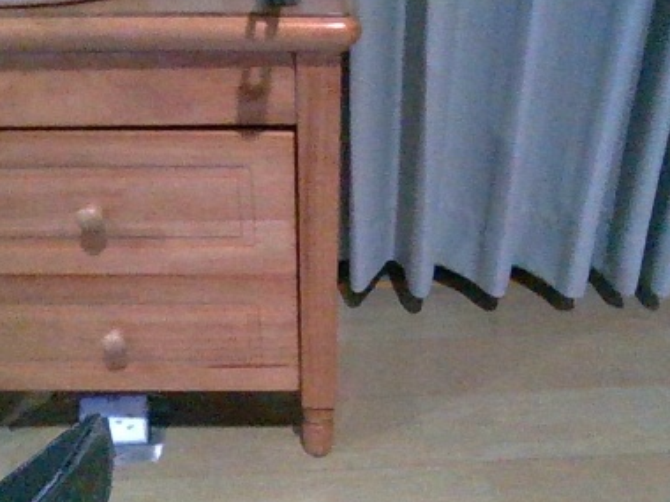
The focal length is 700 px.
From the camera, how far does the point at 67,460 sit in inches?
3.41

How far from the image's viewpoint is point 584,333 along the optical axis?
1.08 m

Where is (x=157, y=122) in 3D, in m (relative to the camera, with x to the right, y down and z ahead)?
(-0.157, -0.114, 0.629)

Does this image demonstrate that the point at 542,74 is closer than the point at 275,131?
No

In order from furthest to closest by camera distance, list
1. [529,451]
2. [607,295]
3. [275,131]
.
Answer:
[607,295] → [529,451] → [275,131]

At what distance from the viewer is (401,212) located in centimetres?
101.7

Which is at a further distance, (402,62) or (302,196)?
(402,62)

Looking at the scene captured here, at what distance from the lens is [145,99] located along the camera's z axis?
620 millimetres

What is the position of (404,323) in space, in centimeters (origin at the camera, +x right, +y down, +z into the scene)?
(11.0, 11.5, 110.9)

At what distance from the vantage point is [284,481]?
2.650 ft

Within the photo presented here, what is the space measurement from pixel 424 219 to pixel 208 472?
437 millimetres

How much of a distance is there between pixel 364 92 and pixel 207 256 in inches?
14.00

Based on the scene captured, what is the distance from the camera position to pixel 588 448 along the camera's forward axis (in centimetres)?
85.9

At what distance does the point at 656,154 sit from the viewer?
0.92m

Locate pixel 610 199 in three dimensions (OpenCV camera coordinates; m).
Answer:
(0.388, -0.071, 0.990)

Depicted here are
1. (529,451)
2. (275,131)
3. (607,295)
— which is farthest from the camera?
(607,295)

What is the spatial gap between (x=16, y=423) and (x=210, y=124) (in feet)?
1.70

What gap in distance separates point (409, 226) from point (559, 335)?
0.30 metres

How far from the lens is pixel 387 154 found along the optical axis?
0.98 meters

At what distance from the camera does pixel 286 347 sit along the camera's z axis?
0.76 metres

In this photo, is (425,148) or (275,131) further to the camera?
(425,148)

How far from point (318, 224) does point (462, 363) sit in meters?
0.45

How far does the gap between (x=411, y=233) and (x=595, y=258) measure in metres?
0.28
